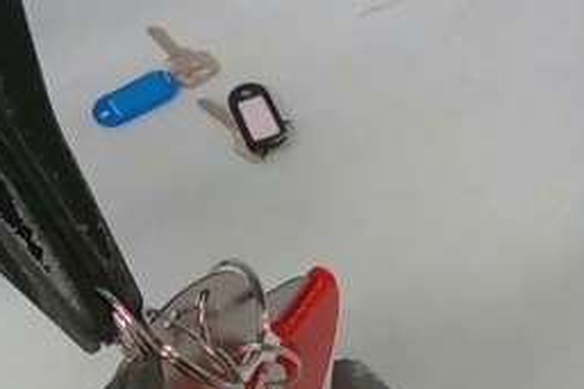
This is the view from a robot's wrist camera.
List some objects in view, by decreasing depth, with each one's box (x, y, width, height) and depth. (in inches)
1. key with blue tag: [93, 71, 89, 56], 18.5 in
2. key with black tag: [227, 82, 64, 75], 18.0 in

